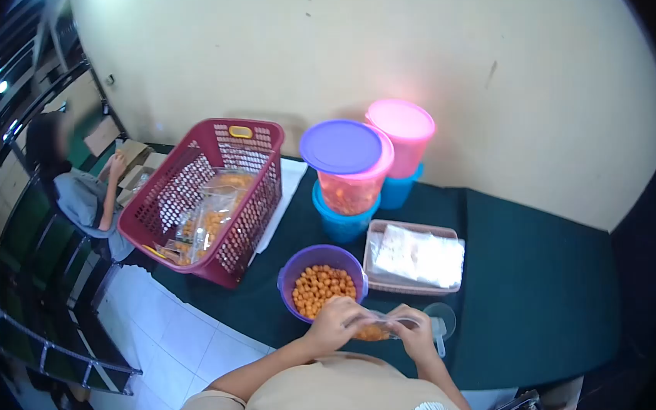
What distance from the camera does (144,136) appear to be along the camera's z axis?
133.9 centimetres

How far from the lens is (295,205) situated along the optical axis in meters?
0.954

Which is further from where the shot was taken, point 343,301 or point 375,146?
point 375,146

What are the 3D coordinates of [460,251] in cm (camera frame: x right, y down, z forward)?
(43.8, 15.5, 68.4)

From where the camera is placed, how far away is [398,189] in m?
0.783

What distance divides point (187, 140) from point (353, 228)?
721mm

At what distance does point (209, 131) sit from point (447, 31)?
948 mm

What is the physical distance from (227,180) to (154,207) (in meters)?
0.312

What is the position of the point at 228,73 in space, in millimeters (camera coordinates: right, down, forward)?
(-460, -613, 902)

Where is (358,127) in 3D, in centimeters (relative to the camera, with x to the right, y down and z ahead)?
(8.4, -20.8, 60.8)

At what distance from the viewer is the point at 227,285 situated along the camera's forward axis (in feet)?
2.182

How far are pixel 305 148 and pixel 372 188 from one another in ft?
0.683

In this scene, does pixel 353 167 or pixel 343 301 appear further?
pixel 353 167

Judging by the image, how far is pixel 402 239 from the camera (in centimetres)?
74.9

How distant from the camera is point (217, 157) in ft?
3.007

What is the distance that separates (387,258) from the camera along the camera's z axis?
2.326 ft

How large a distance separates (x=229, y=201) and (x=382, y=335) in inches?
22.82

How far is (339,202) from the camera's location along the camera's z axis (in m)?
0.637

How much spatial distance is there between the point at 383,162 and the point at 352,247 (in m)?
0.356

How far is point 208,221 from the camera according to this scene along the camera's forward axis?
683 mm
